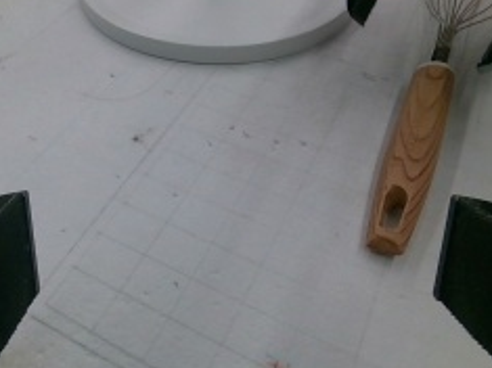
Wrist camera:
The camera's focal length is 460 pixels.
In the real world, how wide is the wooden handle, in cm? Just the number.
2.1

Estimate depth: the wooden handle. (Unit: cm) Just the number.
21.5

